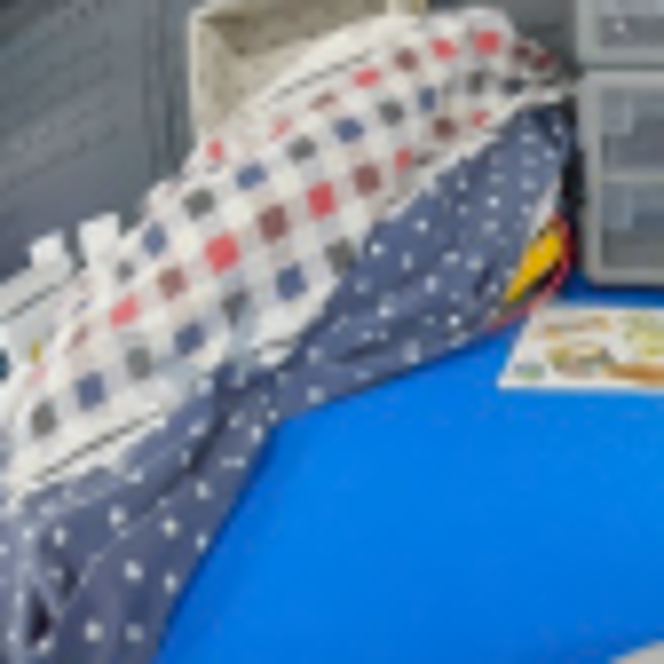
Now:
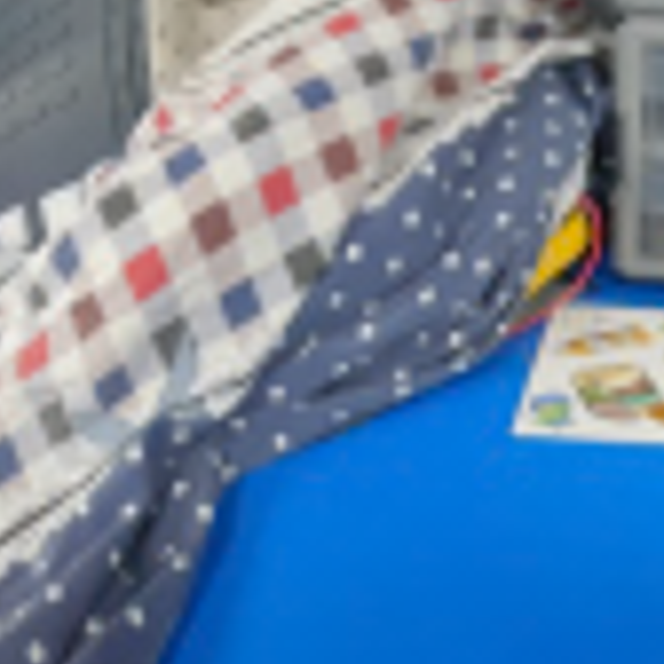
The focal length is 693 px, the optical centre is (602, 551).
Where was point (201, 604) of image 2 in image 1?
[249, 500]
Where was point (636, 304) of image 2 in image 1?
[600, 303]
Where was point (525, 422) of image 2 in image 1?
[508, 378]
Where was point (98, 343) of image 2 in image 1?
[180, 304]
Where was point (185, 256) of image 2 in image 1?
[251, 243]
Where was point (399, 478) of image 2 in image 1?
[409, 416]
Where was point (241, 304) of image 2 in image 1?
[291, 283]
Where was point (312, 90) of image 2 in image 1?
[346, 127]
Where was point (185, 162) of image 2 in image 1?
[252, 174]
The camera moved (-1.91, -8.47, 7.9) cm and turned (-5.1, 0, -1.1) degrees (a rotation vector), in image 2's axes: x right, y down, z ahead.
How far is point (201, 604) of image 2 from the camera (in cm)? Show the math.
Match in image 1: (249, 500)
Lens distortion: too large to triangulate
Depth ~ 25.8 cm
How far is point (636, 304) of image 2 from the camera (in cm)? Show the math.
Match in image 1: (600, 303)
Lens distortion: too large to triangulate
Depth ~ 44.1 cm
